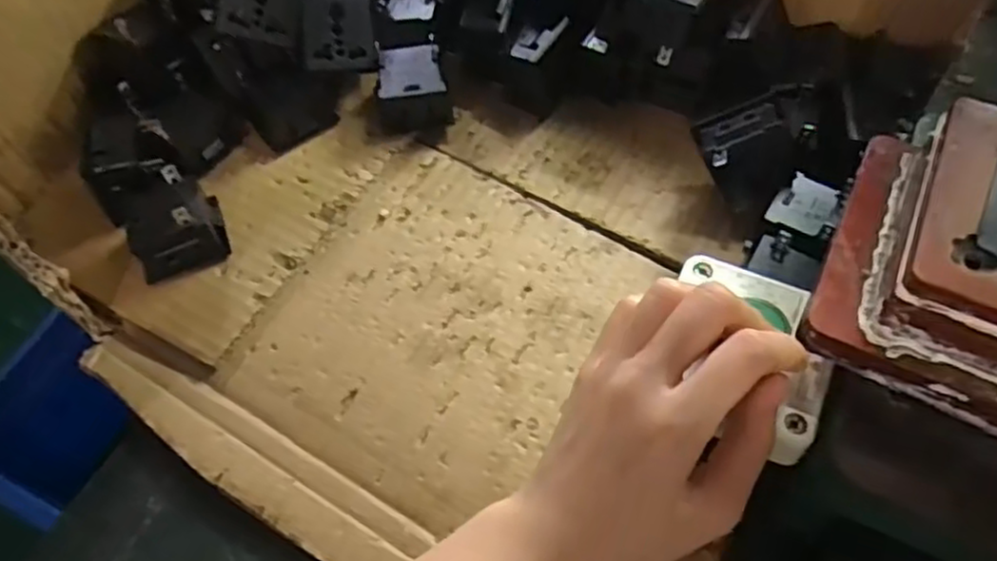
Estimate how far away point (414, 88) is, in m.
0.39
